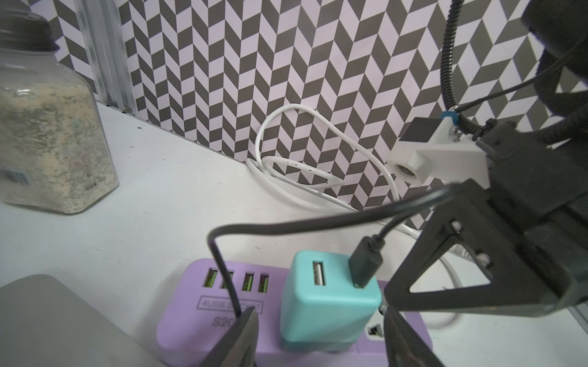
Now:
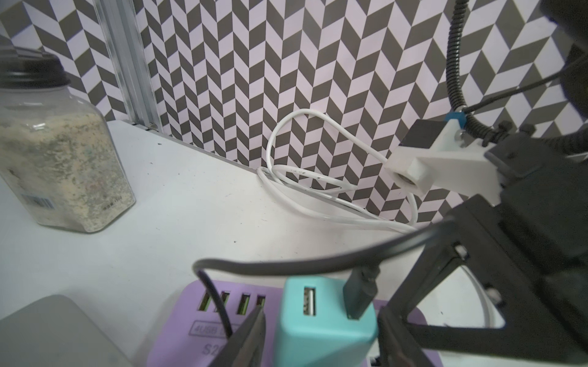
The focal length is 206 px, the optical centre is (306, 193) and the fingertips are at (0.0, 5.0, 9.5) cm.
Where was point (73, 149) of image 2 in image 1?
[59, 120]
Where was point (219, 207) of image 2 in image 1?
[209, 194]
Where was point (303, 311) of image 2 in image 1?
[314, 281]
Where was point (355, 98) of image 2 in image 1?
[345, 98]
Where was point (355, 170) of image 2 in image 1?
[341, 167]
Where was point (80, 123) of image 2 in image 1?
[68, 93]
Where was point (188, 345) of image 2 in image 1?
[197, 318]
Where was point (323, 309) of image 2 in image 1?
[332, 280]
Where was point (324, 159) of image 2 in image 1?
[312, 155]
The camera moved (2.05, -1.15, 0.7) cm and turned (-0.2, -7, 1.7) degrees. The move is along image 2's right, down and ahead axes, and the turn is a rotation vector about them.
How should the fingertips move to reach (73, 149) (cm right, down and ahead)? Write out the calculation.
Same point in image 1: (59, 120)
Lens distortion: small
With the camera's turn undone = (59, 120) rotated by (0.2, 7, -1.7) degrees = (111, 134)
Disparity in x = 111 - 73 = 38 px
Pixels from centre = 111 - 306 = -195 px
Depth = (focal length * move right - pixels from centre * move ahead) / disparity = (206 * 2.05 - (-195) * 0.7) / 38 = (422.3 - (-136.5)) / 38 = 558.8 / 38 = 14.7 cm
Right of the camera: about -16.7 cm
Down from the camera: about -3.0 cm
Offset = (right, down, depth) - fingertips = (-16.7, -3.0, 14.7) - (0.0, 5.0, 9.5) = (-16.7, -8.0, 5.2) cm
Between the fingers? no
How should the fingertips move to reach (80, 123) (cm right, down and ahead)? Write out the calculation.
Same point in image 1: (68, 93)
Lens distortion: small
With the camera's turn undone = (68, 93) rotated by (0.2, 7, -1.7) degrees = (117, 110)
Disparity in x = 117 - 80 = 37 px
Pixels from centre = 117 - 306 = -189 px
Depth = (focal length * move right - pixels from centre * move ahead) / disparity = (206 * 2.05 - (-189) * 0.7) / 37 = (422.3 - (-132.3)) / 37 = 554.6 / 37 = 15.0 cm
Right of the camera: about -16.6 cm
Down from the camera: about -4.8 cm
Offset = (right, down, depth) - fingertips = (-16.6, -4.8, 15.0) - (0.0, 5.0, 9.5) = (-16.6, -9.8, 5.5) cm
Between the fingers? no
